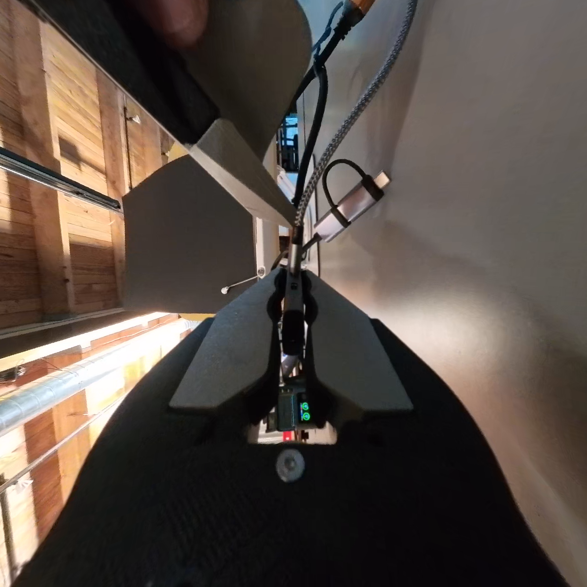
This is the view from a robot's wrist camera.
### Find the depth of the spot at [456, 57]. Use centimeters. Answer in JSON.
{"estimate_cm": 9}

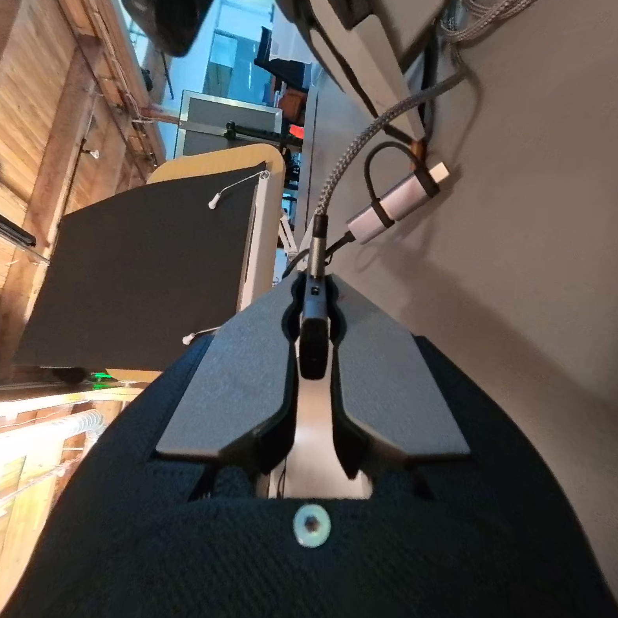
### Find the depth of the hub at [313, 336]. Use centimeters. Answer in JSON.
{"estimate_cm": 9}

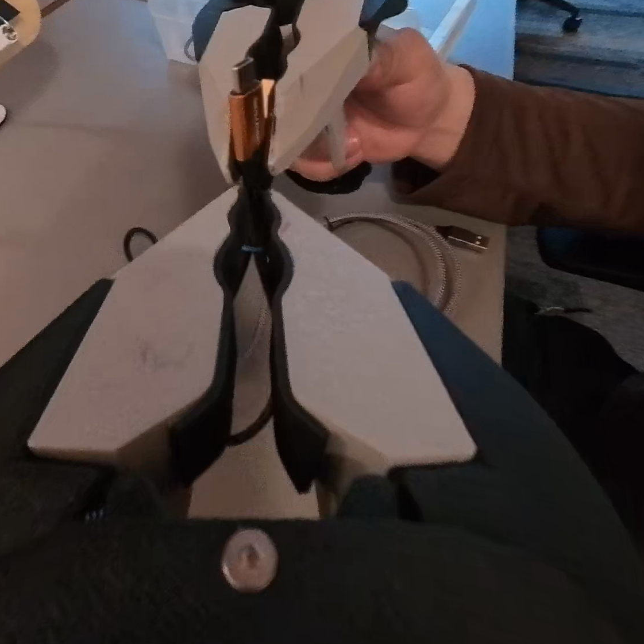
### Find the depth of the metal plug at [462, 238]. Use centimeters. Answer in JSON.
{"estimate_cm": 33}

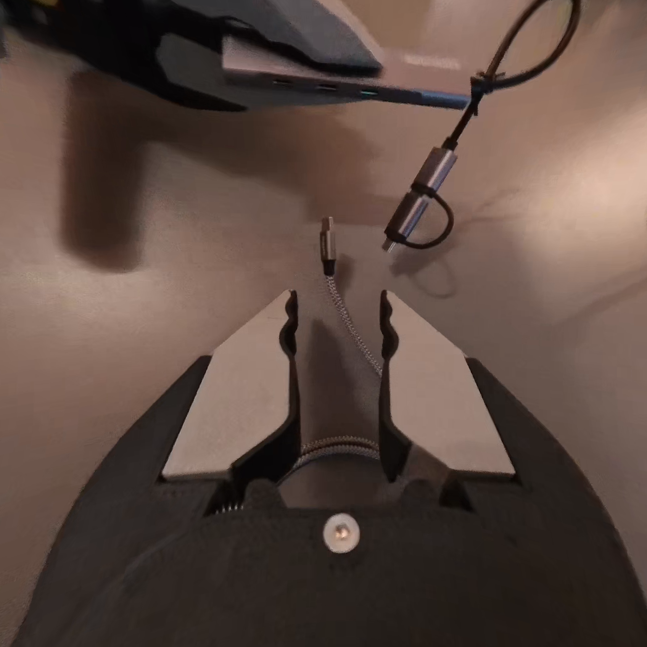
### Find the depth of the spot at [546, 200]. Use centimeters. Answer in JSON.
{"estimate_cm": 22}

